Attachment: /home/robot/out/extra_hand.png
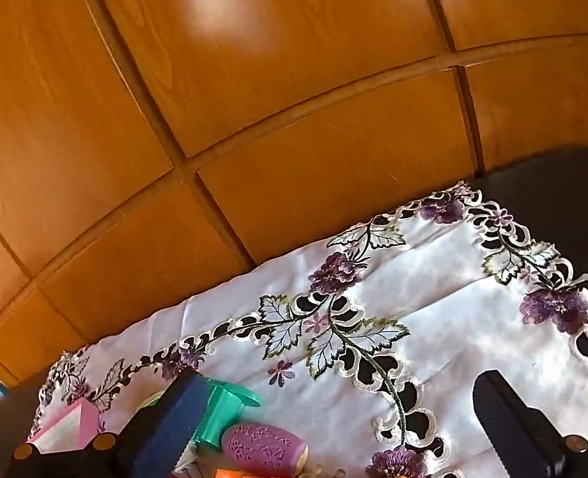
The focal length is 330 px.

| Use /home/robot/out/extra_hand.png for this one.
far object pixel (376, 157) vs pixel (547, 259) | pixel (376, 157) |
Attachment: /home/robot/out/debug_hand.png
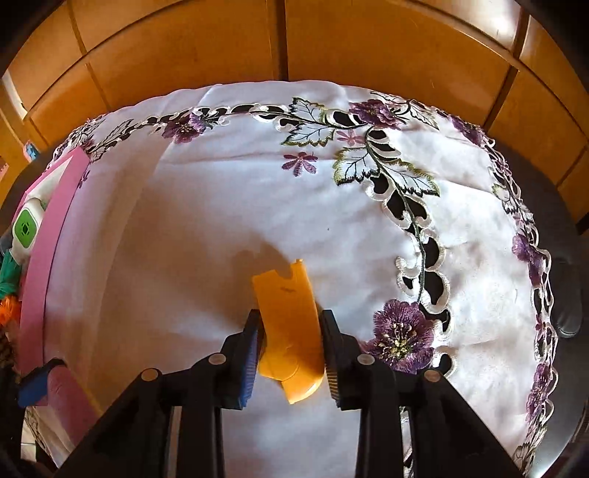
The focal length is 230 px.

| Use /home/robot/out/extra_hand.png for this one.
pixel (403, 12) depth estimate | 34 centimetres |
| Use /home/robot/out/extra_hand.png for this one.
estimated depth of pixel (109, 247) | 47 centimetres |
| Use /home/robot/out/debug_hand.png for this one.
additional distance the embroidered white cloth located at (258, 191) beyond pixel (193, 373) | 9 centimetres |
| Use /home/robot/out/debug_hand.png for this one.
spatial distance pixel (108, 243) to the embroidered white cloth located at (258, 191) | 13 centimetres |
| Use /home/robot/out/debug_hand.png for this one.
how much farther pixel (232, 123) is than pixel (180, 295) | 7 centimetres |
